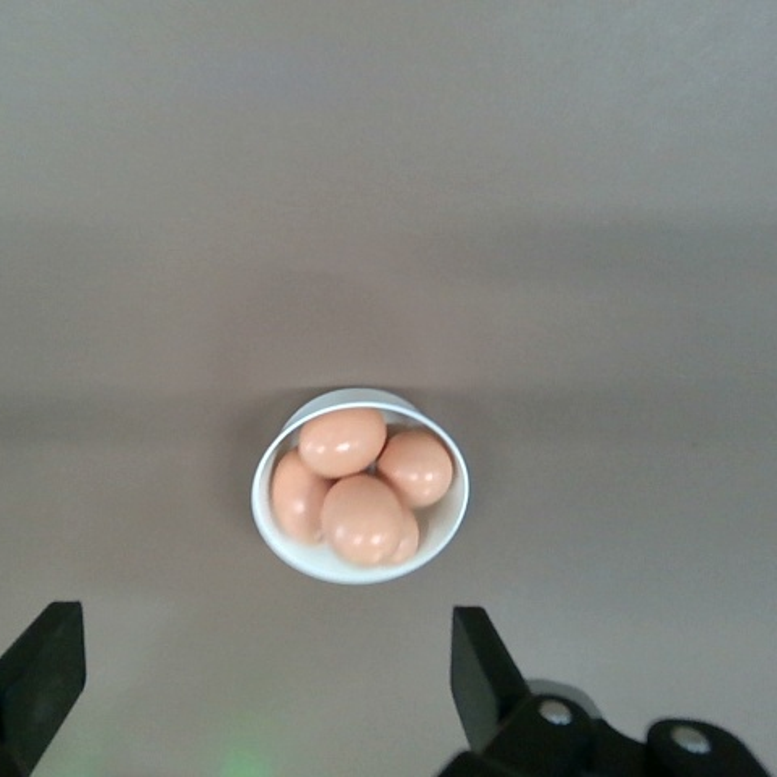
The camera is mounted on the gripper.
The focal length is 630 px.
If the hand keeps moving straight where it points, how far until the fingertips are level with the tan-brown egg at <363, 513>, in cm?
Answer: 15.2 centimetres
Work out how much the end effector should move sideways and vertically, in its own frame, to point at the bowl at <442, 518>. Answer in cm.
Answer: 8.6 centimetres to the right; 3.6 centimetres down
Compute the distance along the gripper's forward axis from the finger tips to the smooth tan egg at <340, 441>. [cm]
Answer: 16.7 centimetres
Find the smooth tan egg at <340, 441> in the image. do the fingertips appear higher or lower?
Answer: lower
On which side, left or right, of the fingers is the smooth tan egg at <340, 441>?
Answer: right
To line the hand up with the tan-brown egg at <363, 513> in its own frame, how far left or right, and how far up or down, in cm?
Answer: 3.7 centimetres to the right; 2.0 centimetres down
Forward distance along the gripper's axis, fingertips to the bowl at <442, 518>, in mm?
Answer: 191 millimetres
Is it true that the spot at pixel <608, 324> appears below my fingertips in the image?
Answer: no
